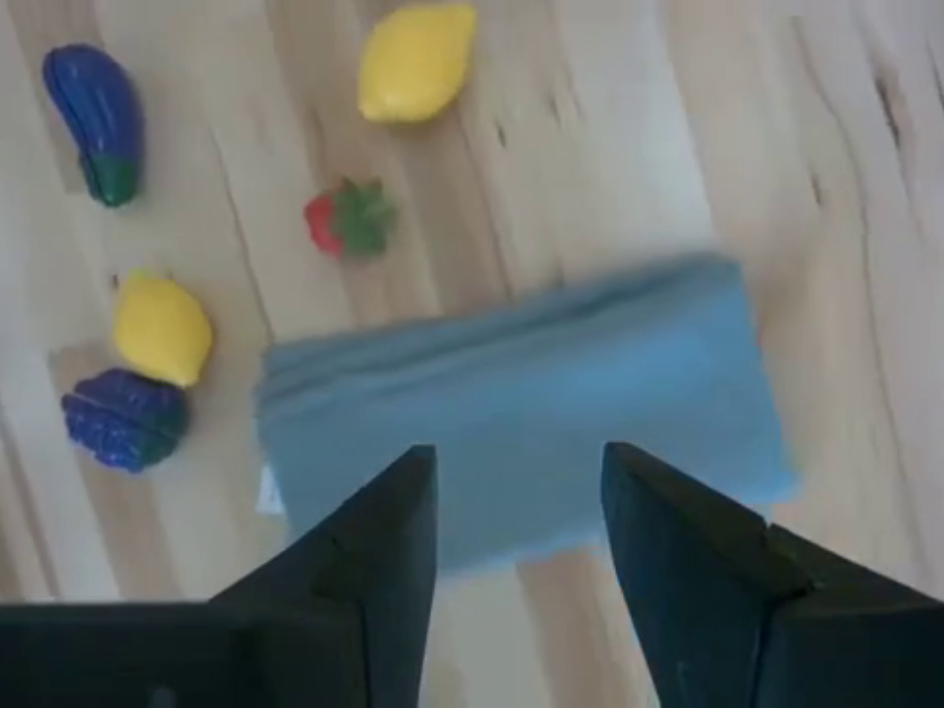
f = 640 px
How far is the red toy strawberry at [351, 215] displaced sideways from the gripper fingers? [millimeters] Left by 61 millimeters
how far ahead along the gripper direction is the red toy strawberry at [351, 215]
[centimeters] 19.6 centimeters
